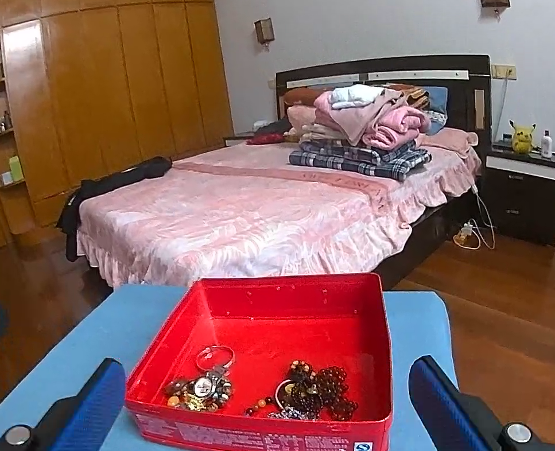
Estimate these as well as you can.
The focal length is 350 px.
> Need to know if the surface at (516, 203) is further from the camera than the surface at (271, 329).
Yes.
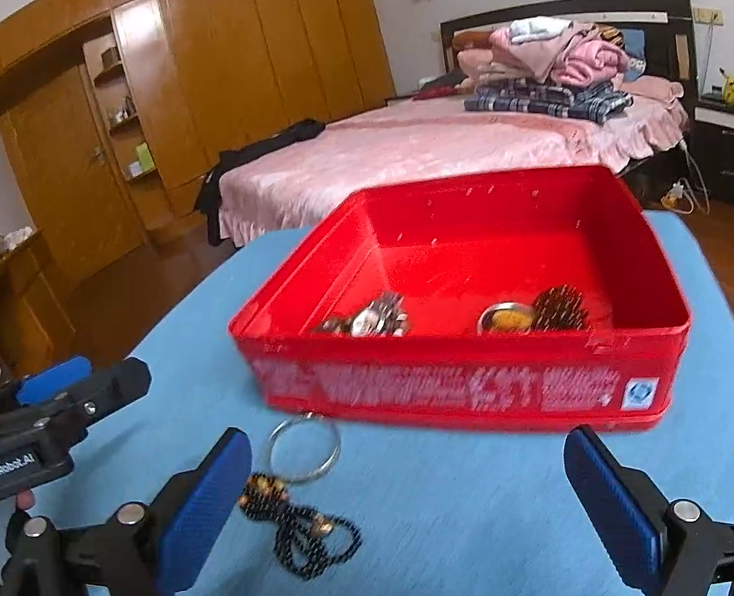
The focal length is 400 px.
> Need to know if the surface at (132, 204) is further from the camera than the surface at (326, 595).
Yes.
